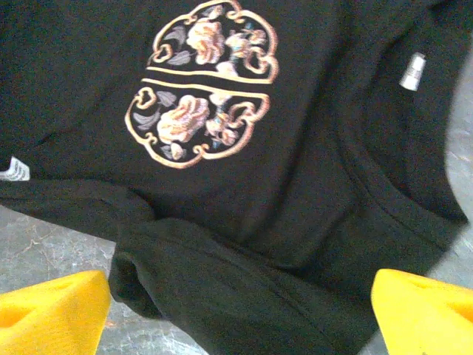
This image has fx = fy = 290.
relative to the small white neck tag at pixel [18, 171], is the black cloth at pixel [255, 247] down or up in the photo Down
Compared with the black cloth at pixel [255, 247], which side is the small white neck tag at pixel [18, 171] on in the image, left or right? Left
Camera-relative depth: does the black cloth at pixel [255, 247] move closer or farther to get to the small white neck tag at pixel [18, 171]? Farther
